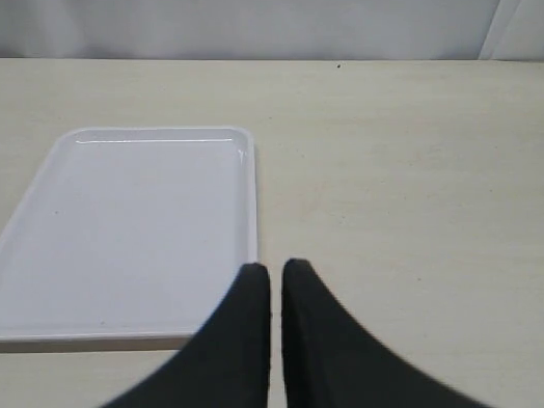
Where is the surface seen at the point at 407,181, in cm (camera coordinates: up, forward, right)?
(2.2, 49.1, 12.8)

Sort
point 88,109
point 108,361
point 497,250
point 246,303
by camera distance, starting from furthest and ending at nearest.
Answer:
point 88,109, point 497,250, point 108,361, point 246,303

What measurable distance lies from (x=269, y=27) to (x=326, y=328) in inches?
25.60

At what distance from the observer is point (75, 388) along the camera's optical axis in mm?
314

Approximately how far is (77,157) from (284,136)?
21.5 centimetres

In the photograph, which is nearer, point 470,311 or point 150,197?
point 470,311

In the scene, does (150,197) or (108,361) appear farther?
(150,197)

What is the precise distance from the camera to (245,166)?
1.622ft

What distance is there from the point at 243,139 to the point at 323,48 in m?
0.252

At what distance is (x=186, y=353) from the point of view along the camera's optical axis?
0.077m

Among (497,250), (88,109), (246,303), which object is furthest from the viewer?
(88,109)

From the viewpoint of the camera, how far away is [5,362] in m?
0.326

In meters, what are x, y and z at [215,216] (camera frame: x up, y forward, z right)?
(-0.011, 0.440, -0.049)

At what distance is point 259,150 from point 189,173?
0.081 meters

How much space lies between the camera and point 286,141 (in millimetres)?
542

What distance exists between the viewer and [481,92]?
643 mm

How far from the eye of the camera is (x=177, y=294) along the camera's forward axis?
372 millimetres

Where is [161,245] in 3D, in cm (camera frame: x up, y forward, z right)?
(-3.3, 41.0, -8.9)

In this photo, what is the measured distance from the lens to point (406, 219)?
44.5cm

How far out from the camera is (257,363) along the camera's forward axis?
0.074 meters

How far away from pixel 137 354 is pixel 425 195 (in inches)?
11.26

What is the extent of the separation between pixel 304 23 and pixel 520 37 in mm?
296

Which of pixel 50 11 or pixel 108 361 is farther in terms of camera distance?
pixel 50 11
